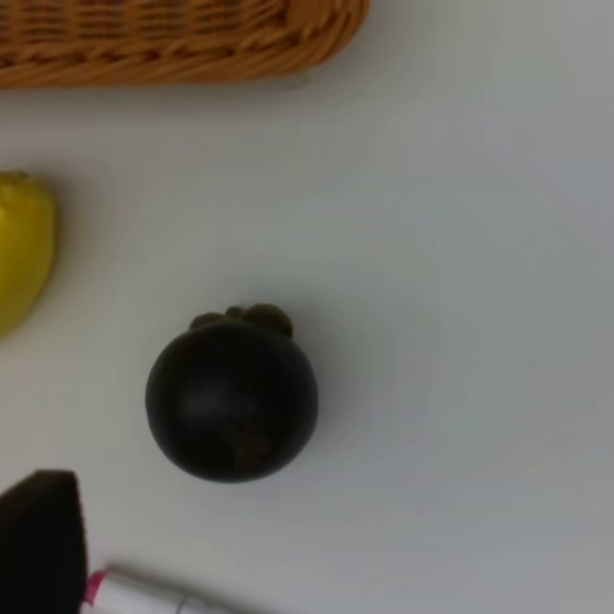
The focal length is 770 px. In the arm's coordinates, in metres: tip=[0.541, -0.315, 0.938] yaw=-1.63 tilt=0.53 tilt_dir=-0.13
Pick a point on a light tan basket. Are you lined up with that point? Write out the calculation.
Light tan basket: pixel (10, 51)
Going straight down, the gripper lands at: (350, 451)
Offset right in the picture ~ -0.122 m
Offset up in the picture ~ 0.144 m
Picture right, in the arm's axes = (cos(yaw), sin(yaw)) = (cos(-1.63), sin(-1.63)) = (-0.059, -0.998)
Picture up, in the arm's axes = (-sin(yaw), cos(yaw)) = (0.998, -0.059)
Move = offset right * picture right + offset up * picture up = -0.122 * (-0.059, -0.998) + 0.144 * (0.998, -0.059) = (0.151, 0.113) m
New position = tip + move = (0.541, -0.315) + (0.151, 0.113) = (0.692, -0.202) m
Length of the move = sqrt(0.151**2 + 0.113**2) = 0.189 m
Lined up (within 0.02 m)? 0.189 >= 0.02, so no
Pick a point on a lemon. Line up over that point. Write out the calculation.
Lemon: pixel (3, 211)
Going straight down, the gripper lands at: (350, 451)
Offset right in the picture ~ -0.131 m
Offset up in the picture ~ 0.091 m
Picture right, in the arm's axes = (cos(yaw), sin(yaw)) = (cos(-1.63), sin(-1.63)) = (-0.059, -0.998)
Picture up, in the arm's axes = (-sin(yaw), cos(yaw)) = (0.998, -0.059)
Move = offset right * picture right + offset up * picture up = -0.131 * (-0.059, -0.998) + 0.091 * (0.998, -0.059) = (0.099, 0.125) m
New position = tip + move = (0.541, -0.315) + (0.099, 0.125) = (0.640, -0.190) m
Length of the move = sqrt(0.099**2 + 0.125**2) = 0.159 m
Lined up to begin with (within 0.02 m)? 0.159 >= 0.02, so no
